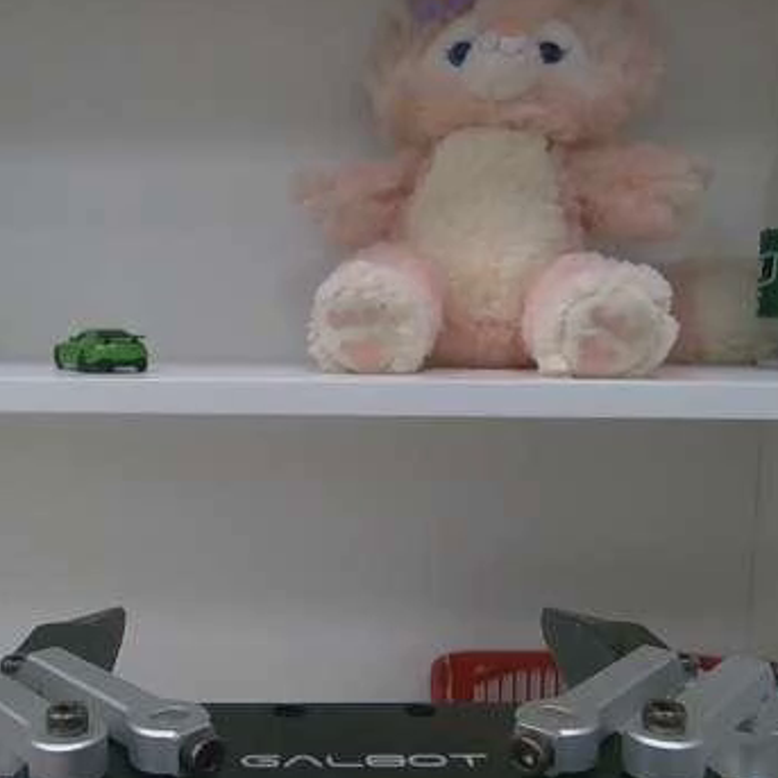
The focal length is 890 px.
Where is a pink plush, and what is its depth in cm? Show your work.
Location: (504, 89)
Opposite edges: (359, 164), (702, 171)
Apparent size = sqrt((702 - 359)^2 + (171 - 164)^2) = 343 px
Real size ≈ 20.9 cm
Depth = focal length * real size / apparent size = 890 * 20.9 / 343 = 54.2 cm
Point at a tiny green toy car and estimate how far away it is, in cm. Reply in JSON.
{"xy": [96, 350], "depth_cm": 49.7}
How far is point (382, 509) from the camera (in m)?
0.704
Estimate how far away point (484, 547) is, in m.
0.703
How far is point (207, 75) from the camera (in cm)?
67.0
